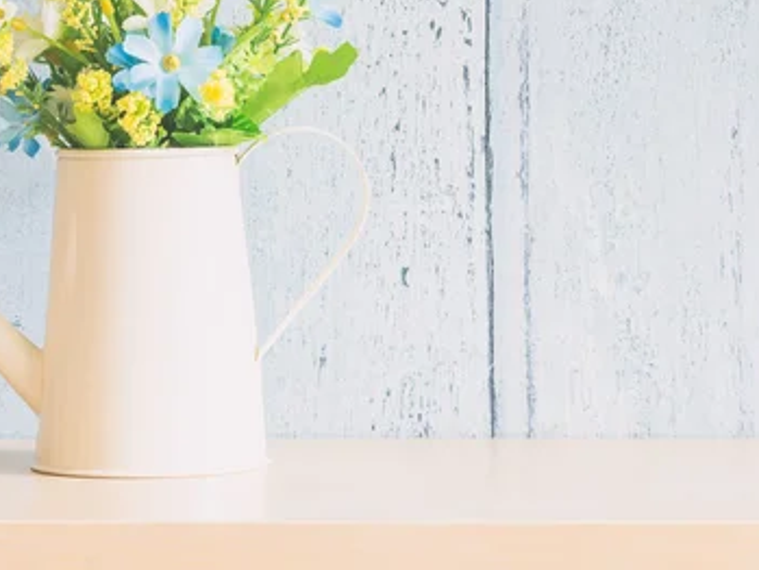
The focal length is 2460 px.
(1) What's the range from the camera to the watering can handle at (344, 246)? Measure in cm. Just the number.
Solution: 110.5
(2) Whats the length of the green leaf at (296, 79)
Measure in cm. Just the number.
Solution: 5.6
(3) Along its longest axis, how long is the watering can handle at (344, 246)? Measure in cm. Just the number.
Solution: 10.5
